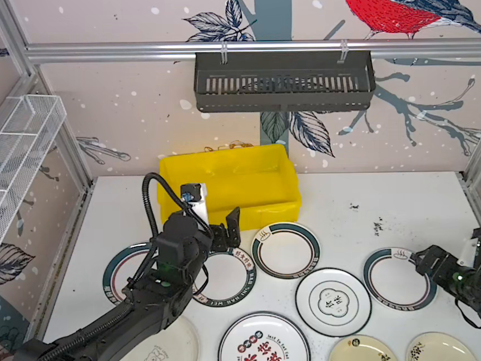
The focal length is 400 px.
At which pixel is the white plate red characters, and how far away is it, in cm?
(264, 357), 88.0 cm
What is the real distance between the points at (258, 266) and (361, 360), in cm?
32.6
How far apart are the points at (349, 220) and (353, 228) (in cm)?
3.3
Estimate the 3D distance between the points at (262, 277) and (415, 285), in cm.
37.4
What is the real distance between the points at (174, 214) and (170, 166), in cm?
44.0
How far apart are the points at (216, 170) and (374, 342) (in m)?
0.653
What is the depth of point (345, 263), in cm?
104.2
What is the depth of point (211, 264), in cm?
104.1
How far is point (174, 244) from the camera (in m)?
0.634
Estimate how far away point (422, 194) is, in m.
1.217
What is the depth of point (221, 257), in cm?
105.4
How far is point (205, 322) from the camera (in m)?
0.945
